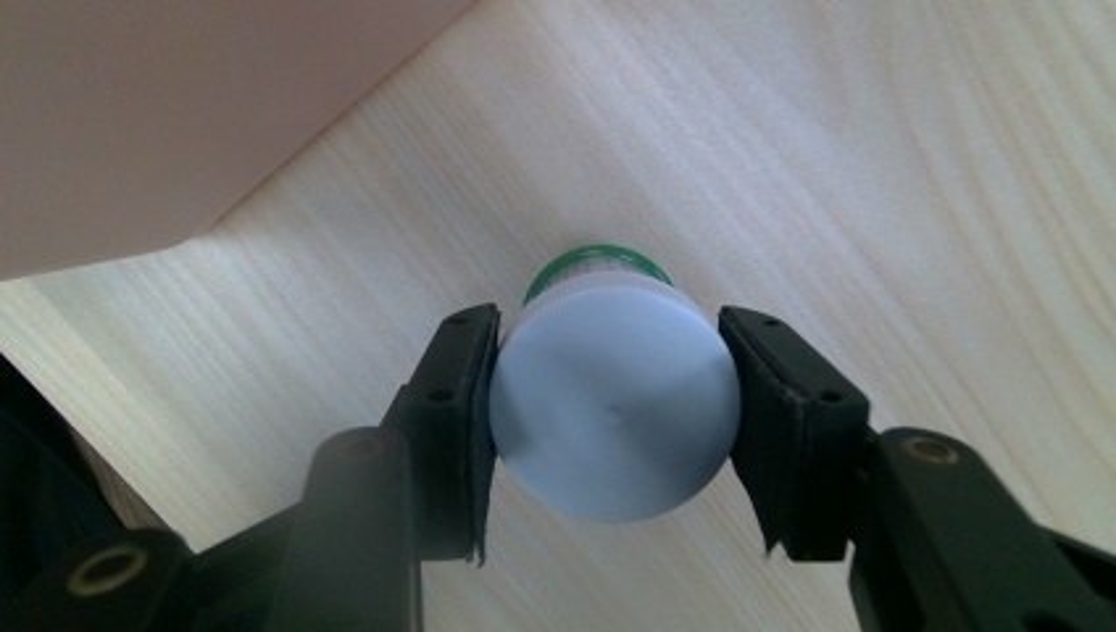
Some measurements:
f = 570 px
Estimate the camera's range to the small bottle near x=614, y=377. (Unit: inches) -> 3.4 inches
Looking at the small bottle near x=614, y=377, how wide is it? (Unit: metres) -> 0.039 metres
